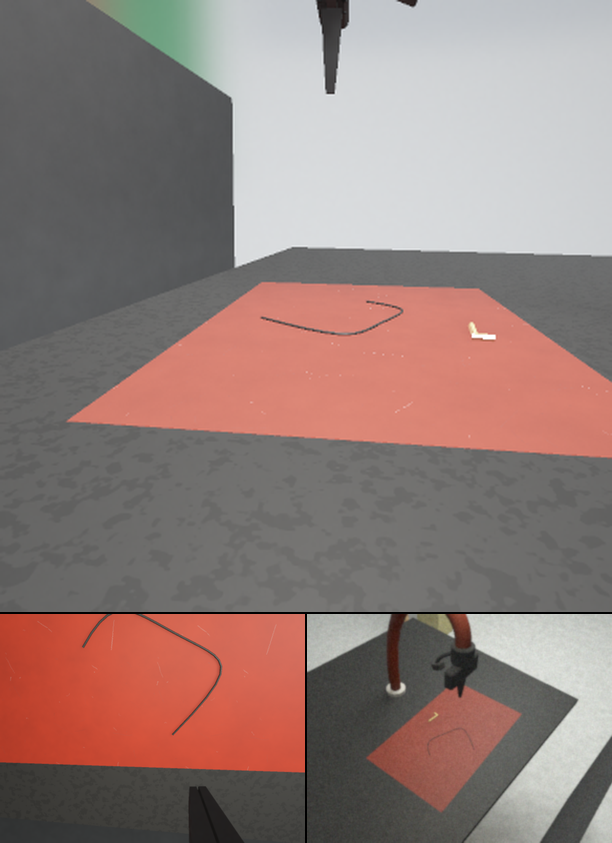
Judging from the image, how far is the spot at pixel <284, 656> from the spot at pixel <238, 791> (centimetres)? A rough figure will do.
22
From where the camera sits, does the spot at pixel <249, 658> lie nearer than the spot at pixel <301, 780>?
yes
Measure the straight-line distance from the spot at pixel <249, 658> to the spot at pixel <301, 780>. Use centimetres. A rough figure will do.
22
